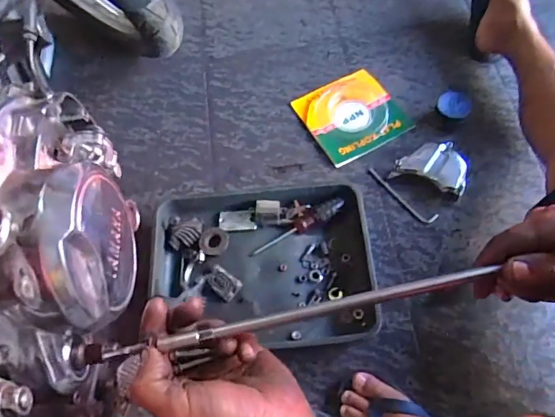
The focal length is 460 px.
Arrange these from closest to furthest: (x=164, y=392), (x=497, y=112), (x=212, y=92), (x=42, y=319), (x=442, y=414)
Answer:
(x=164, y=392) < (x=42, y=319) < (x=442, y=414) < (x=497, y=112) < (x=212, y=92)

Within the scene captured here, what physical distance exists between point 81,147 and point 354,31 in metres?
0.745

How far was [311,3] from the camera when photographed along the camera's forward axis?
1.046m

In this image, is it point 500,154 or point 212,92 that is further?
point 212,92

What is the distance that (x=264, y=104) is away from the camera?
3.013 ft

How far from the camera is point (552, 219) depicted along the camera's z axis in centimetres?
32.7

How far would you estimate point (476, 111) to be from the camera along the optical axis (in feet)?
2.820

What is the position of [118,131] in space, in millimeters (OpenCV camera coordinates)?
(-317, -154, 915)

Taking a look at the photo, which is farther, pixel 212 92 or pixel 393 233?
pixel 212 92

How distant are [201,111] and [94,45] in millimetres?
303

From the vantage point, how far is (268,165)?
0.862 meters

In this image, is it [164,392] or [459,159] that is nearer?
[164,392]

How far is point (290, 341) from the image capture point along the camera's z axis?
696 mm

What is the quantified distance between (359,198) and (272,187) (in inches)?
6.03

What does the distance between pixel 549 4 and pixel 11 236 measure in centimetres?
111.3

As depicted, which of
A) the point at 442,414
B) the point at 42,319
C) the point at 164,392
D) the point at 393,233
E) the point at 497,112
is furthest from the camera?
the point at 497,112

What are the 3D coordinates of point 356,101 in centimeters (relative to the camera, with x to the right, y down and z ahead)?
(15.6, -21.0, 89.3)

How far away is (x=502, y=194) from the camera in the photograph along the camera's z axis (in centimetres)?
79.8

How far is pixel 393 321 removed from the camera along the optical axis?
0.716 meters

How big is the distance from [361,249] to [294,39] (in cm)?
50.4

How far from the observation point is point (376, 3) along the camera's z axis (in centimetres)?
100.6

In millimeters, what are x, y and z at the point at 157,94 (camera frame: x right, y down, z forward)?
(-249, -237, 954)

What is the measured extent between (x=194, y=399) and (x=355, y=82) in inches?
29.87
